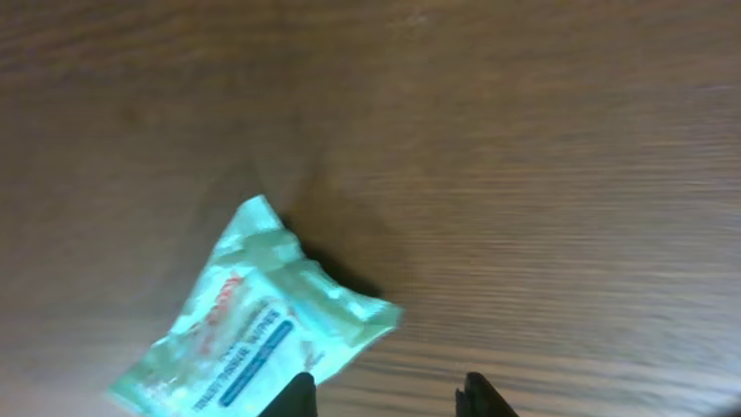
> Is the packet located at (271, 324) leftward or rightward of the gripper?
Left
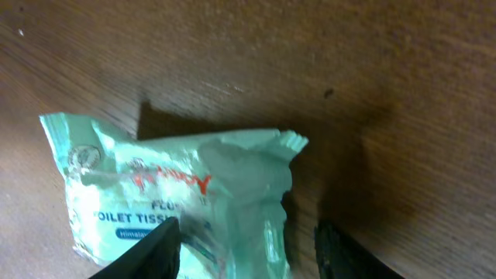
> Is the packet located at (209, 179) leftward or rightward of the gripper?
Left
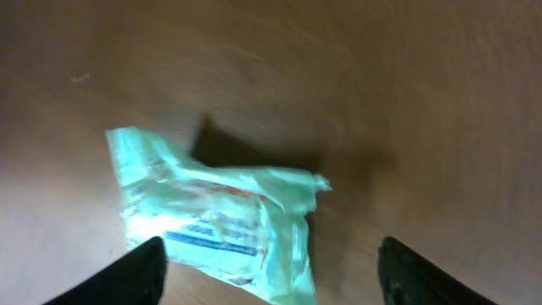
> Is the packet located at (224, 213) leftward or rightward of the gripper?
Left
